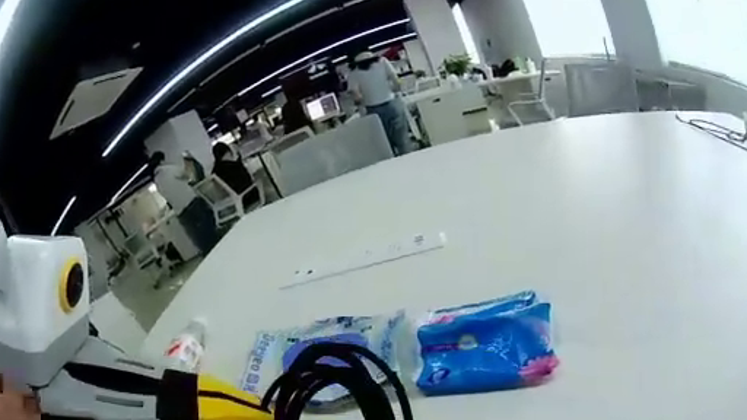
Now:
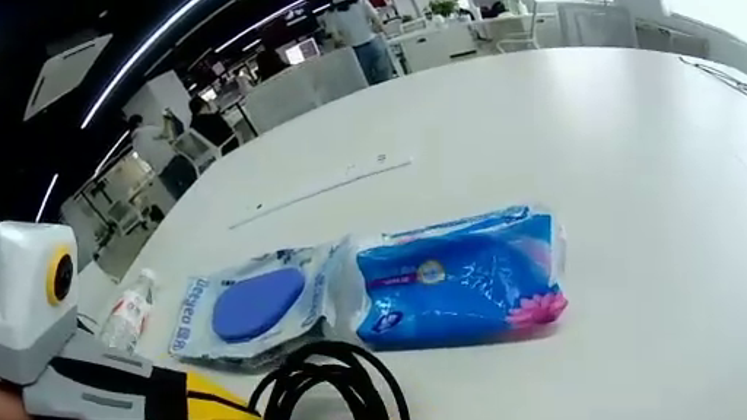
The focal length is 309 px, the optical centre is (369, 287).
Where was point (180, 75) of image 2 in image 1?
[201, 115]
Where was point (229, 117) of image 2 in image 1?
[249, 165]
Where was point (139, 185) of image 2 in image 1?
[155, 221]
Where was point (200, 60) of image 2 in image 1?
[225, 105]
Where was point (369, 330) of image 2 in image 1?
[425, 381]
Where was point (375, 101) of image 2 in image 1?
[402, 175]
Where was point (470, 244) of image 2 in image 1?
[495, 322]
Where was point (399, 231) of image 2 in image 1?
[440, 307]
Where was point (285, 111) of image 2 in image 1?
[314, 172]
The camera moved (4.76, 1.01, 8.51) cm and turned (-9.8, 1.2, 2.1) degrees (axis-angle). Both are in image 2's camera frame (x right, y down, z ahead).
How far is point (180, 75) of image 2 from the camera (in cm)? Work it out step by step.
Match in image 1: (201, 115)
Lens distortion: too large to triangulate
Depth by eye ≈ 386.8 cm
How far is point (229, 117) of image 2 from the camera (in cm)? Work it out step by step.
Match in image 1: (249, 165)
Lens distortion: too large to triangulate
Depth by eye ≈ 291.3 cm
